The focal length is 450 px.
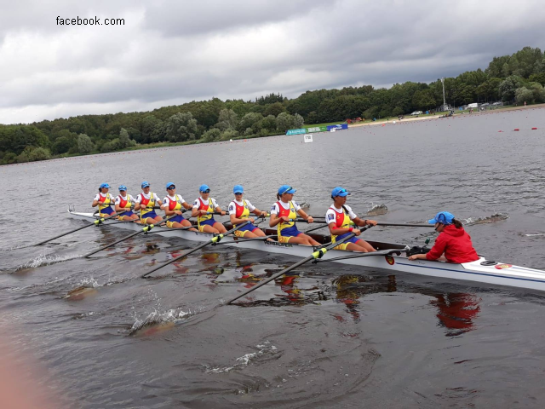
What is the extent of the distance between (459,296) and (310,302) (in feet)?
9.19

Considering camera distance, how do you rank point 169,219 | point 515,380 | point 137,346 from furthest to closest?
point 169,219, point 137,346, point 515,380

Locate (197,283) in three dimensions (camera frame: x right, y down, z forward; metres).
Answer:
(-1.84, 1.95, 11.23)

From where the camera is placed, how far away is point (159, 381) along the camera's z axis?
6.70 metres

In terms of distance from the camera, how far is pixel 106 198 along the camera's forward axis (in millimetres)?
20938

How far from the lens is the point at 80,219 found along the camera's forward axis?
2444cm

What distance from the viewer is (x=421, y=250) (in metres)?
9.68

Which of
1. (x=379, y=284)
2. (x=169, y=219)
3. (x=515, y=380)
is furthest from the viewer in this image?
(x=169, y=219)

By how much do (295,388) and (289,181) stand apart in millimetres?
23800

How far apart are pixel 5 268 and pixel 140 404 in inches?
443

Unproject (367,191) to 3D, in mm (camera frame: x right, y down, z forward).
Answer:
(4732, -658, 22656)

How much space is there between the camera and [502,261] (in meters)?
10.3

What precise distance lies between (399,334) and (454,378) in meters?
1.45

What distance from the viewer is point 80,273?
13.3m

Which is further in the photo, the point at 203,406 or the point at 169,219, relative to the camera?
the point at 169,219

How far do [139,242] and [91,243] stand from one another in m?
2.47

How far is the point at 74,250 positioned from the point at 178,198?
453 cm

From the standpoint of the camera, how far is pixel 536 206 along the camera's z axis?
1495 cm

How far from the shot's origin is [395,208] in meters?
17.9

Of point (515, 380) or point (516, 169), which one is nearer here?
point (515, 380)

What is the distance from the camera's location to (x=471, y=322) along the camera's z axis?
7336 millimetres

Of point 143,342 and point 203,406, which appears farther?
point 143,342

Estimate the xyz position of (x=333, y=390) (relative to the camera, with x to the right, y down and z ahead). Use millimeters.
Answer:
(797, 2435, 5949)
